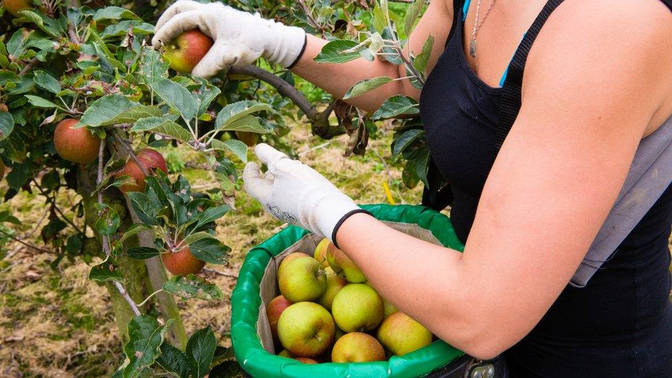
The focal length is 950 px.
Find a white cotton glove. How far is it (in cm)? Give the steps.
Location: (297, 193)
Endpoints: (248, 162), (341, 220)
Apparent size = √((341 - 248)² + (220 - 162)²) = 110 px
Real size ≈ 14.2 cm
Depth = focal length · real size / apparent size = 950 · 14.2 / 110 = 122.6 cm
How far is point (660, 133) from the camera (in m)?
1.00
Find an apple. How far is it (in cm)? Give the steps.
Location: (306, 329)
Endpoints: (278, 321), (333, 337)
Apparent size = √((333 - 278)² + (337 - 321)²) = 57 px
Real size ≈ 7.5 cm
Depth = focal length · real size / apparent size = 950 · 7.5 / 57 = 125.0 cm
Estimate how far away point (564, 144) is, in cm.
94.0
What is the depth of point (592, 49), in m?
0.92
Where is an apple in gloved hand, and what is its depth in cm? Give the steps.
Location: (187, 50)
Endpoints: (170, 65), (206, 35)
Apparent size = √((206 - 170)² + (65 - 35)²) = 47 px
Real size ≈ 6.7 cm
Depth = focal length · real size / apparent size = 950 · 6.7 / 47 = 135.4 cm
